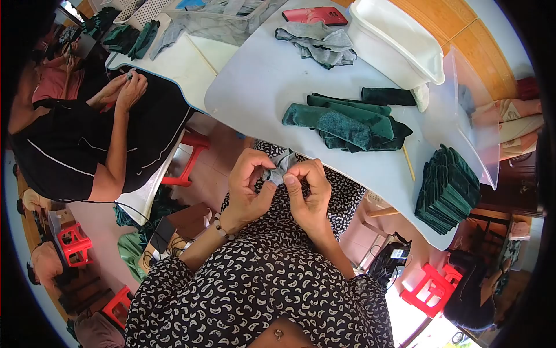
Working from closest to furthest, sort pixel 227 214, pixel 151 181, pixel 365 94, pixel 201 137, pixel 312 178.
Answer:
pixel 312 178 < pixel 227 214 < pixel 365 94 < pixel 151 181 < pixel 201 137

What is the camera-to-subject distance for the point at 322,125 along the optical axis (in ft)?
0.961

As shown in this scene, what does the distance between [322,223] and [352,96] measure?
26.4cm

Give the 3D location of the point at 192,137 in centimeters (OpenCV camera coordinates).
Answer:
(-47.6, -18.0, 90.7)

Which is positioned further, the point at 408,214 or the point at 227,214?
the point at 408,214

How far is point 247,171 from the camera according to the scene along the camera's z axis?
0.249m

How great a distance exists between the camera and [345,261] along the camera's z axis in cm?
33.1

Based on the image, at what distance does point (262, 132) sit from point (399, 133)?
0.298 m

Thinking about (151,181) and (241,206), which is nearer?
(241,206)

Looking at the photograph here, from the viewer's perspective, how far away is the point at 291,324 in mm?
144

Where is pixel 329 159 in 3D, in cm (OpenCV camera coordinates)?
(9.9, -2.0, 33.2)

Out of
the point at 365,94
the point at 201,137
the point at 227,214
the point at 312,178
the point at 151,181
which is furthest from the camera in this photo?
the point at 201,137

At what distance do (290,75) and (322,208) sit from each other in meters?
0.264

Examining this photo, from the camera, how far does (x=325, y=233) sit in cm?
29.9

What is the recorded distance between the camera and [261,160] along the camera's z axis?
25.2cm

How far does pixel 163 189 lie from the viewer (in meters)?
0.962

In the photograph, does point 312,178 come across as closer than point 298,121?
Yes

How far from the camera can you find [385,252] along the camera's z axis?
0.700 meters

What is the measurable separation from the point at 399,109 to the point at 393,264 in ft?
2.647

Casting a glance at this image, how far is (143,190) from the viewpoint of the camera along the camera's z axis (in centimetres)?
59.3

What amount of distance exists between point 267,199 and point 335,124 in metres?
0.170

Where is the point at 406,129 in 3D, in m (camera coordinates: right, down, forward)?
(0.289, -0.092, 0.316)

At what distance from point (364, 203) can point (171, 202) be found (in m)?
1.218
